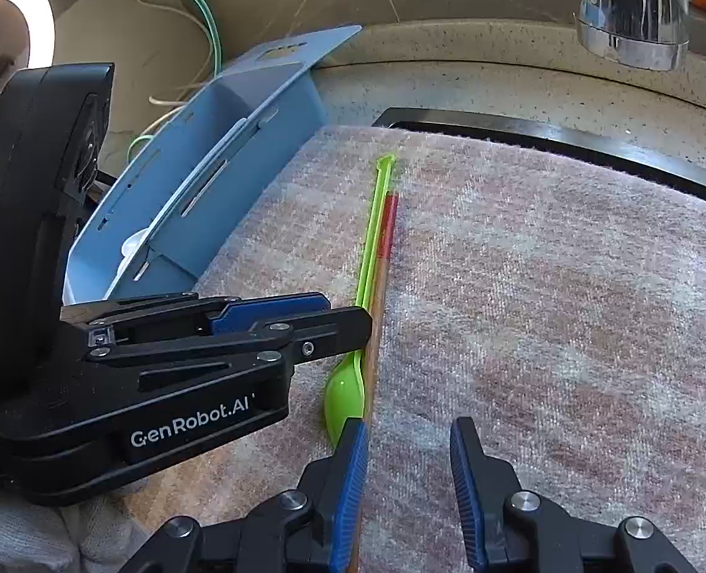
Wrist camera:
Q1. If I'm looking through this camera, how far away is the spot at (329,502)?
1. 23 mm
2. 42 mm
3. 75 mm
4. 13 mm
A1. 3.

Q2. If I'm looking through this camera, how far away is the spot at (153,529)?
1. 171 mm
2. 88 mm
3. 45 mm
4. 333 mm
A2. 1.

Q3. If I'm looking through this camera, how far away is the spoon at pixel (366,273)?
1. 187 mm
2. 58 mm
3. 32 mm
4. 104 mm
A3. 1.

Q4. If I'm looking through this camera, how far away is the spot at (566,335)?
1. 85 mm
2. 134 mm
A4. 2.

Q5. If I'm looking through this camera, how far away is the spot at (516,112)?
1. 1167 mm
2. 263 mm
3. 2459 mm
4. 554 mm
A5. 2.

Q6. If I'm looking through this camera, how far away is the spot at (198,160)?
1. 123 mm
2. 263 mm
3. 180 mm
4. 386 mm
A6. 4.

